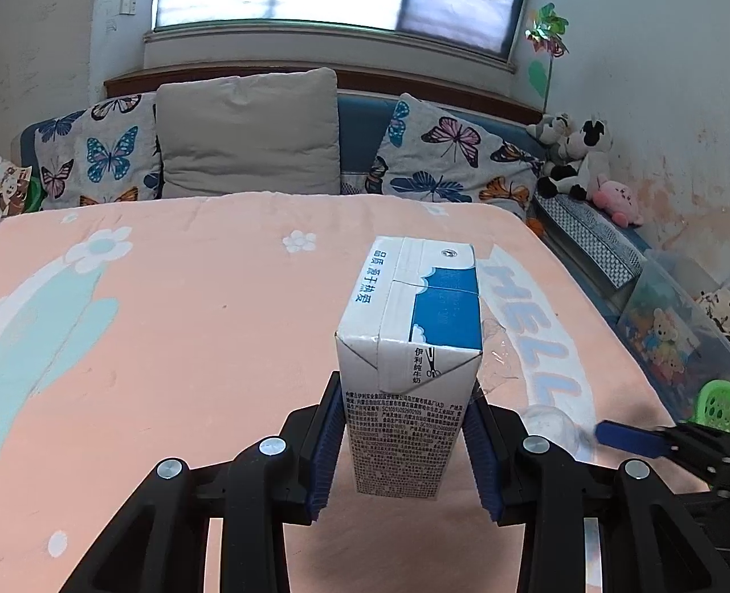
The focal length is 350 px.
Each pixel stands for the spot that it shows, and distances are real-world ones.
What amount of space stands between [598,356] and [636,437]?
154 mm

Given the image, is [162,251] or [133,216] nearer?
[162,251]

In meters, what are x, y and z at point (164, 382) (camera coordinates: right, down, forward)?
(-0.152, 0.064, 0.228)

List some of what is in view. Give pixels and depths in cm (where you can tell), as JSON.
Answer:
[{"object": "pink bedspread", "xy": [174, 332], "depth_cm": 26.6}, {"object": "clear storage box", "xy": [681, 327]}]

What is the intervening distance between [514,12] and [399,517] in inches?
91.89

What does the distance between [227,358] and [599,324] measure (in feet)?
1.283

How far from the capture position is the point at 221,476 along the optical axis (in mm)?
73

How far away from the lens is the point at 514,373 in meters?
0.281

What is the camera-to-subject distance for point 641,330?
728 millimetres

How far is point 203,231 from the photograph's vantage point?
1.261ft

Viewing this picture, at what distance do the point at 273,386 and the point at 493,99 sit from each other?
1.620 m

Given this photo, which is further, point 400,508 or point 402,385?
point 400,508

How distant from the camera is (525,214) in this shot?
1138 millimetres

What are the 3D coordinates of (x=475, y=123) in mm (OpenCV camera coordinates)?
(402, -652, 1157)

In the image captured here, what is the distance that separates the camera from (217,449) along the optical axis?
0.198 meters

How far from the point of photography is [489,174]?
108.9 cm

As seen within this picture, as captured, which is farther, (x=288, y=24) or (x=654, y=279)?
(x=288, y=24)

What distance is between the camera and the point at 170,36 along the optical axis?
1.229 m
